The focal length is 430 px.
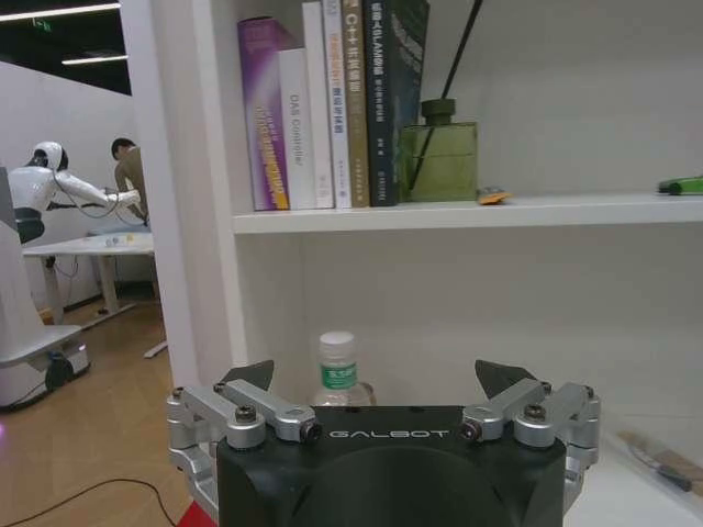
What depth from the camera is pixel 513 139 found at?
606 millimetres

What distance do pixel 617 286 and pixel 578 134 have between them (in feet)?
0.739

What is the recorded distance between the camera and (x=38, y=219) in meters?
2.454

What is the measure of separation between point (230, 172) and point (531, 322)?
48.5 centimetres

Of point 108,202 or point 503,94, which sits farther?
point 108,202

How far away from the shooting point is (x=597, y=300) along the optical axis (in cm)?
63.2

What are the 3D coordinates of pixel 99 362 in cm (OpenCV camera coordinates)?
(-165.2, 61.7, 279.9)

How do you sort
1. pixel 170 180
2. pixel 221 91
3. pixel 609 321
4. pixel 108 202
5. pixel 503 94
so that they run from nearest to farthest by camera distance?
pixel 221 91 < pixel 503 94 < pixel 609 321 < pixel 170 180 < pixel 108 202

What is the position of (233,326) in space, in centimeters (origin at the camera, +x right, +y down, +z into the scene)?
(-12.9, 6.3, 46.7)

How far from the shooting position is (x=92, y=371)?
2.675m

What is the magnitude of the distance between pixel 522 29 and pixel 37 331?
2776 millimetres

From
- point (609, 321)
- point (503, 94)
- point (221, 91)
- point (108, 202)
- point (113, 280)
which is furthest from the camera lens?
point (113, 280)

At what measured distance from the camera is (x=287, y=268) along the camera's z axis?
61.9 centimetres

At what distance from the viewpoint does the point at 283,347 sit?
23.38 inches

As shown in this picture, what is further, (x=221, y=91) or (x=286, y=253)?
(x=286, y=253)

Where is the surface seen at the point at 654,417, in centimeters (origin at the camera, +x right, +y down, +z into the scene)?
(45.9, 22.8, 65.2)

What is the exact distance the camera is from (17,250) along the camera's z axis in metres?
2.251

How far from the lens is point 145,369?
267.6 cm

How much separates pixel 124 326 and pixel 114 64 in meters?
3.735

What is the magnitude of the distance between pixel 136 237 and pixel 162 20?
2.974 meters

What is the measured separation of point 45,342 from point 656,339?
2.823 meters

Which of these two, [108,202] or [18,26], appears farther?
[18,26]

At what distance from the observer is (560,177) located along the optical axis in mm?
606
